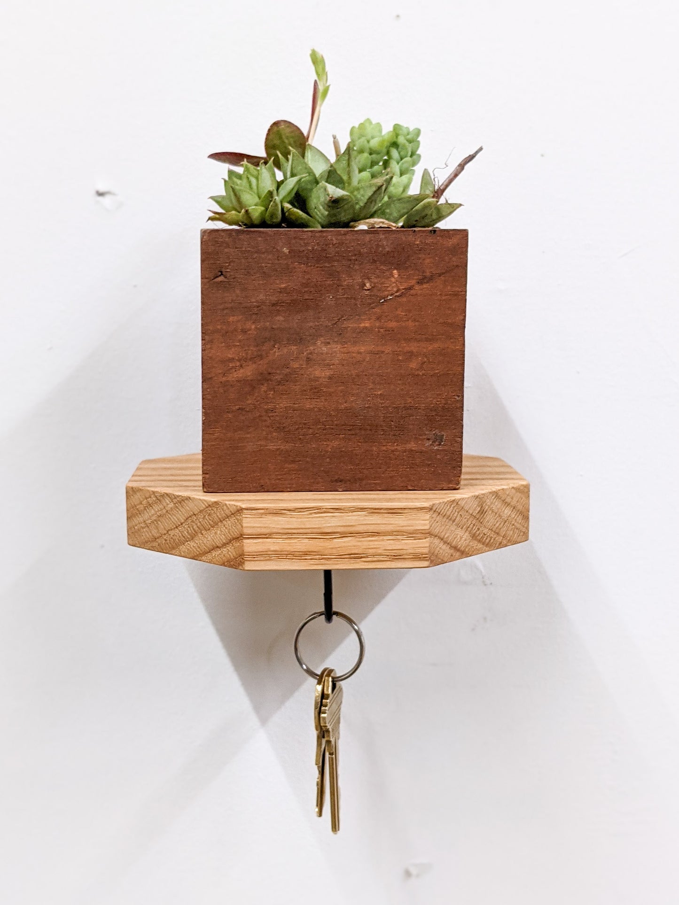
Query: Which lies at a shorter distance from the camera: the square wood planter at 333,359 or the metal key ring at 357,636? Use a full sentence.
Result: Of the square wood planter at 333,359 and the metal key ring at 357,636, the camera is closer to the square wood planter.
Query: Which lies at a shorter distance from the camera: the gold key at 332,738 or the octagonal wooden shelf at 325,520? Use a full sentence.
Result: Of the gold key at 332,738 and the octagonal wooden shelf at 325,520, the camera is closer to the octagonal wooden shelf.
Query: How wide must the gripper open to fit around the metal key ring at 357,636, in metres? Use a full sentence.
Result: Width-wise, the metal key ring at 357,636 comes in at 0.027m.
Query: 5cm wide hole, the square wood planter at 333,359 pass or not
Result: nope
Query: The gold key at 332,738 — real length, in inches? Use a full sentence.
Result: At its longest, the gold key at 332,738 measures roughly 2.3in.
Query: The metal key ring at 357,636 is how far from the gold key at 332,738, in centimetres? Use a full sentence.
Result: In the real scene, the gold key at 332,738 and the metal key ring at 357,636 are separated by 5.1cm, point to point.
